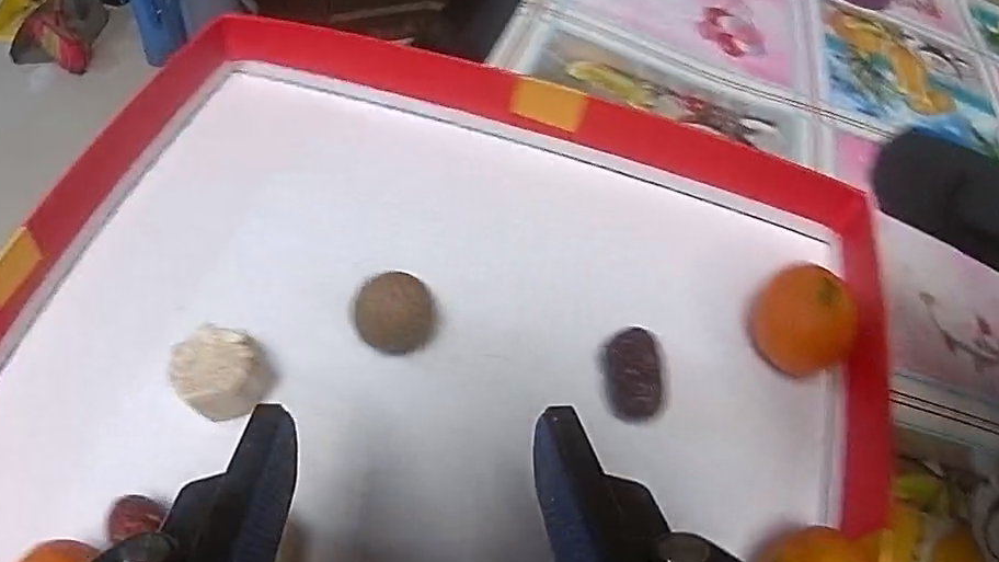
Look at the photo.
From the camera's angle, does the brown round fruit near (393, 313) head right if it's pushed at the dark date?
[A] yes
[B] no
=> [A]
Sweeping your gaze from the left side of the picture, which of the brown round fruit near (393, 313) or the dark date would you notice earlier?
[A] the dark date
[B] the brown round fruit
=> [B]
